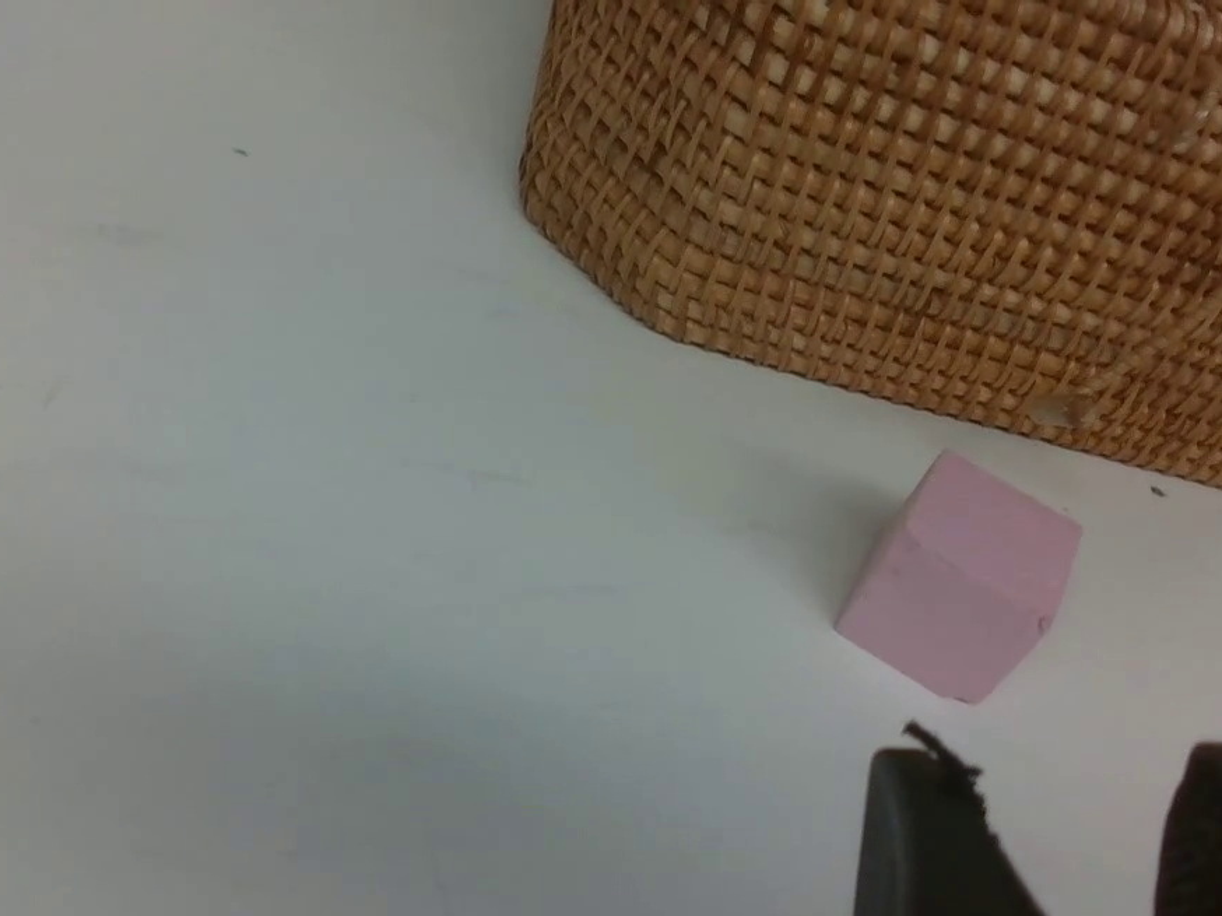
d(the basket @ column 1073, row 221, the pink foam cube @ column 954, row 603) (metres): 0.107
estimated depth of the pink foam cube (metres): 0.256
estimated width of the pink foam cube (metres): 0.036
